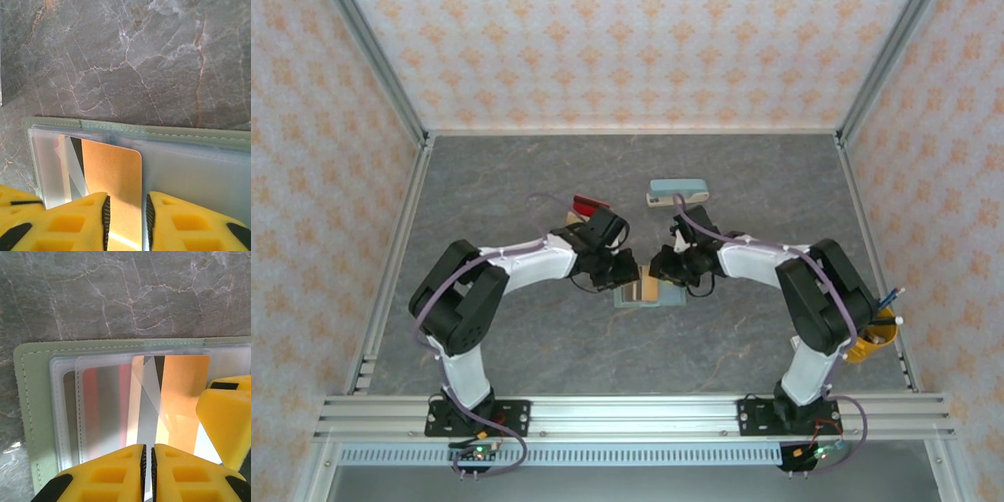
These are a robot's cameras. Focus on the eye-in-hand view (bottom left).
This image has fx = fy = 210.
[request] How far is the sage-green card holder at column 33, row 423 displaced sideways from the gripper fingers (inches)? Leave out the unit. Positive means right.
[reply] -2.1
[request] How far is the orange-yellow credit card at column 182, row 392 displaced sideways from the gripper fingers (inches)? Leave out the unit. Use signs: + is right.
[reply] 0.8
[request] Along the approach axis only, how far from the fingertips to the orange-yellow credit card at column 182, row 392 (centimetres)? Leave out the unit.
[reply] 4.1
